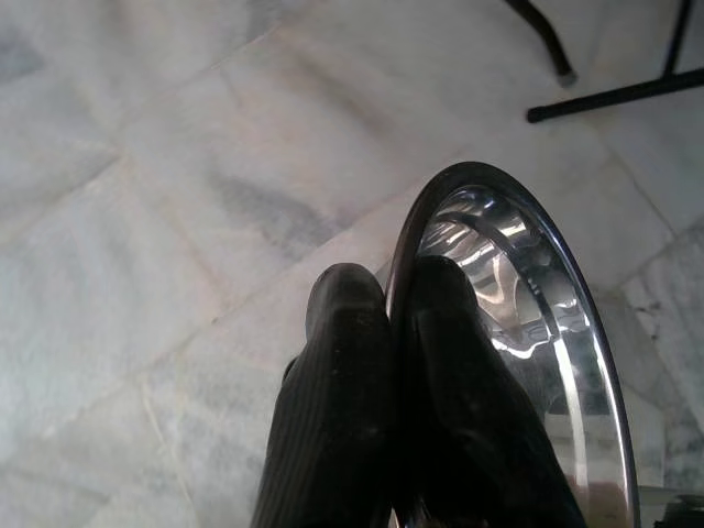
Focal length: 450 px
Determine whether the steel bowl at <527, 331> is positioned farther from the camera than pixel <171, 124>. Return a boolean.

False

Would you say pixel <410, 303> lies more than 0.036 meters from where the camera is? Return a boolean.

True

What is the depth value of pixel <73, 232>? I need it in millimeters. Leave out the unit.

650

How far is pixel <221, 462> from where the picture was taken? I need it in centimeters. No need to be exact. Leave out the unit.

63

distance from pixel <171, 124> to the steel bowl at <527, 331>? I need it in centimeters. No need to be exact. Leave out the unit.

66

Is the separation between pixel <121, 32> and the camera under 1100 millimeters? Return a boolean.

True

